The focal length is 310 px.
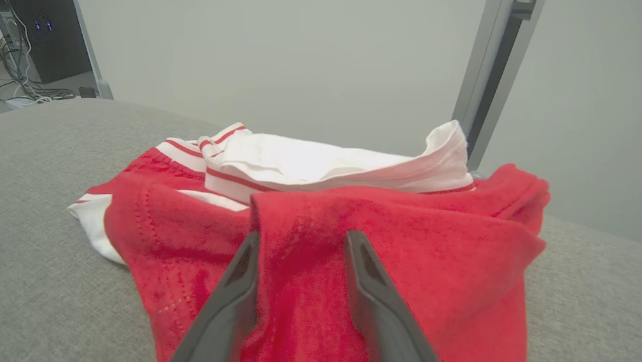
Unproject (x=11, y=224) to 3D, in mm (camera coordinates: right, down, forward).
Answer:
(-195, 26, 179)

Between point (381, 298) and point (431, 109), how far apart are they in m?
0.520

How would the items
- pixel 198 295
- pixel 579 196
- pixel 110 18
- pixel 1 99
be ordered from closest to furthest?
pixel 198 295
pixel 579 196
pixel 110 18
pixel 1 99

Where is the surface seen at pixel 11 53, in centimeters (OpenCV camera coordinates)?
(-136.8, -56.9, 130.8)

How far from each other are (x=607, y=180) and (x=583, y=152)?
0.055 metres

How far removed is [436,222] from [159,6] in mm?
799

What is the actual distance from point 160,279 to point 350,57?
20.76 inches

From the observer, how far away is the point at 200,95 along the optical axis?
0.759 m

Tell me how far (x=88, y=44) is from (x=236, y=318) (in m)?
1.074

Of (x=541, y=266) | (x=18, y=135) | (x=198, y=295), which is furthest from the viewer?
(x=18, y=135)

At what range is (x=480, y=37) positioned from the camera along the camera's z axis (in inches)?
18.82

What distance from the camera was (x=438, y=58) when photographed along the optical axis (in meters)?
0.511

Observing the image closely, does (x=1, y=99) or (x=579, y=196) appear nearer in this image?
(x=579, y=196)

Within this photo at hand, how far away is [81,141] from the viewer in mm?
291

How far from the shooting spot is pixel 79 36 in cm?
150.1

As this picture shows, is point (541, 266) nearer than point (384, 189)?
No

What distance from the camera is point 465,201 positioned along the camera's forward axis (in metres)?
0.144

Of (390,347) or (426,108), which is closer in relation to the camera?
(390,347)

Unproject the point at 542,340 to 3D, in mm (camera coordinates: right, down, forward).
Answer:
(101, 73, 141)

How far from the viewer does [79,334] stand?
12.2cm

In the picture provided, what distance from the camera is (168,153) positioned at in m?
0.238

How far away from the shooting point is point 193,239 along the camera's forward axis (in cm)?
11.9

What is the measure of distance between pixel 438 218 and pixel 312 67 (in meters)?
0.537
